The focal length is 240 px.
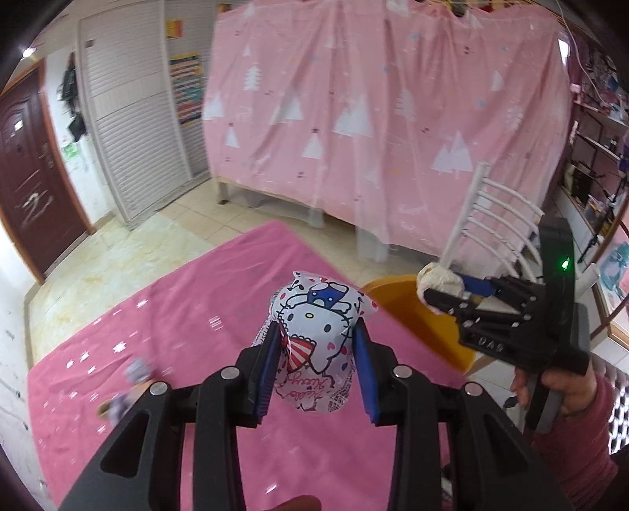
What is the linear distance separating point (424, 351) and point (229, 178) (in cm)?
169.0

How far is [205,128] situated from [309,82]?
86.6 cm

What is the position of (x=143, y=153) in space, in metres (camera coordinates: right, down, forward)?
(-1.425, -0.940, 1.452)

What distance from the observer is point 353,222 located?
47.93 inches

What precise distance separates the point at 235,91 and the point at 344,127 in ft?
2.480

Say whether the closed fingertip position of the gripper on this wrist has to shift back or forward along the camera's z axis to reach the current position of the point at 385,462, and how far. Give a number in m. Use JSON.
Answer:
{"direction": "forward", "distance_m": 0.025}

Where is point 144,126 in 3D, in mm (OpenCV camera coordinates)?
(-1387, -1135, 1323)

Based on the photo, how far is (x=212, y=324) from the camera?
25.6 centimetres

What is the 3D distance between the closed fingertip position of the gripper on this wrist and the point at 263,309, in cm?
15.5

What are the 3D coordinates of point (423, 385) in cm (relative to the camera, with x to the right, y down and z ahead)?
(3.6, 3.9, 6.8)

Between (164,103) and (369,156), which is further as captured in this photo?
(164,103)

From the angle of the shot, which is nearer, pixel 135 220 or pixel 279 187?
pixel 279 187

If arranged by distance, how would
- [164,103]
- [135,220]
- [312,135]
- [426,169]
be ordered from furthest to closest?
1. [135,220]
2. [164,103]
3. [312,135]
4. [426,169]

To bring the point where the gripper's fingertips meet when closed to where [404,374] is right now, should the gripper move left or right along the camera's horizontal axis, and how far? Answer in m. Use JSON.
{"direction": "right", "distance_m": 0.031}

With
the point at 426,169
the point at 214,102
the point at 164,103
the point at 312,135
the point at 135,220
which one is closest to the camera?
the point at 426,169

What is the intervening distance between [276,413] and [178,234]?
5.731ft

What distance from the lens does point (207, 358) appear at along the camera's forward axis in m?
0.227

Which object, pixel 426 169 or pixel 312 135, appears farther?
pixel 312 135

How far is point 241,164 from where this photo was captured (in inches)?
56.16

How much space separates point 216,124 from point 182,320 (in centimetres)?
156.9

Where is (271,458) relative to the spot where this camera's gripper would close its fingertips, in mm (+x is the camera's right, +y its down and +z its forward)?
(-39, 132, 30)

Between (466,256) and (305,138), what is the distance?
996 millimetres

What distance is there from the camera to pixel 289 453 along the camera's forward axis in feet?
0.539

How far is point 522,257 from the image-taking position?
1.213 ft

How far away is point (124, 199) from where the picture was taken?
1.473 meters

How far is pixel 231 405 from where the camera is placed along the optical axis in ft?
0.214

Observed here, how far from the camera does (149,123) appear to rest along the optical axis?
1.345 metres
